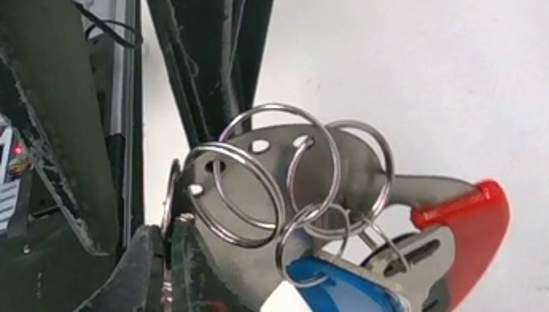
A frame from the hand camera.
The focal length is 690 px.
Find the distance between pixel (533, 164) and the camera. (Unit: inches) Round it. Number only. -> 16
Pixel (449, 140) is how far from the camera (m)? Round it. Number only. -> 0.45
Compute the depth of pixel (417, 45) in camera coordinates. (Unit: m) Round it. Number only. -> 0.51
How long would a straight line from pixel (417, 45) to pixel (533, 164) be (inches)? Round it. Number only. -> 5
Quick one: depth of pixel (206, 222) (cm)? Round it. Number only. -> 14
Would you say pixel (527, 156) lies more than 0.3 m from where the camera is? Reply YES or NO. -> YES
